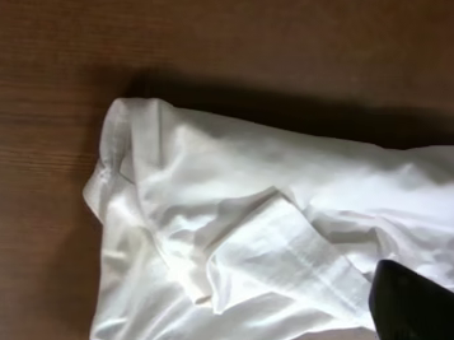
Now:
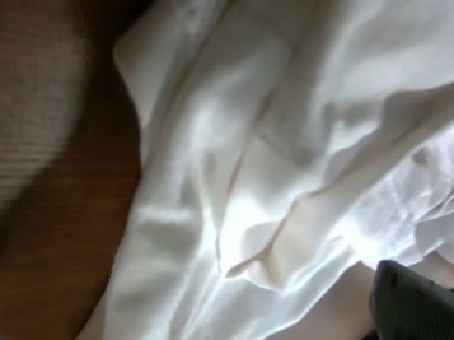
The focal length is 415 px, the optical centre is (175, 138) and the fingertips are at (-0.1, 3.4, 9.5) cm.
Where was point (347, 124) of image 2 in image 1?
[188, 216]
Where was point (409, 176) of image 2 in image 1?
[317, 246]
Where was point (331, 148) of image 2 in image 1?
[185, 229]
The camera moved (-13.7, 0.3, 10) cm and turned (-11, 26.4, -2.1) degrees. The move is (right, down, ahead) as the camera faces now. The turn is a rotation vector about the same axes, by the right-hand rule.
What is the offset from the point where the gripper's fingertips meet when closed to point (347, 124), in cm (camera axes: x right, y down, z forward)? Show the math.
In image 1: (188, 216)
Lens distortion: small
With the camera's turn undone = (188, 216) rotated by (11, -26.4, 2.1) degrees = (-16, 134)
Disparity in x = -16 - 347 = -363 px
Pixels from centre = -16 - 175 = -191 px
Depth = (focal length * move right - pixels from centre * move ahead) / disparity = (415 * (-13.7) - (-191) * 10) / (-363) = (-5685.5 - (-1910)) / (-363) = -3775.5 / (-363) = 10.4 cm
Right of the camera = (x - centre x) * depth / focal length = (347 - 175) * 10.4 / 415 = 4.3 cm
Down from the camera = (y - centre y) * depth / focal length = (124 - 138) * 10.4 / 415 = -0.4 cm
Offset = (right, down, depth) - fingertips = (4.3, -0.4, 10.4) - (-0.1, 3.4, 9.5) = (4.4, -3.8, 0.9) cm
If I closed now, would that point be between the fingertips? no
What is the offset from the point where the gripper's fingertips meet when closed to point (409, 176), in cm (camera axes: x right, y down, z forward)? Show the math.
In image 1: (317, 246)
Lens distortion: small
With the camera's turn undone = (317, 246) rotated by (11, -26.4, 2.1) degrees = (116, 161)
Disparity in x = 116 - 409 = -293 px
Pixels from centre = 116 - 175 = -59 px
Depth = (focal length * move right - pixels from centre * move ahead) / disparity = (415 * (-13.7) - (-59) * 10) / (-293) = (-5685.5 - (-590)) / (-293) = -5095.5 / (-293) = 17.4 cm
Right of the camera = (x - centre x) * depth / focal length = (409 - 175) * 17.4 / 415 = 9.8 cm
Down from the camera = (y - centre y) * depth / focal length = (176 - 138) * 17.4 / 415 = 1.6 cm
Offset = (right, down, depth) - fingertips = (9.8, 1.6, 17.4) - (-0.1, 3.4, 9.5) = (9.9, -1.8, 7.9) cm
If I closed now, would that point be between the fingertips? no
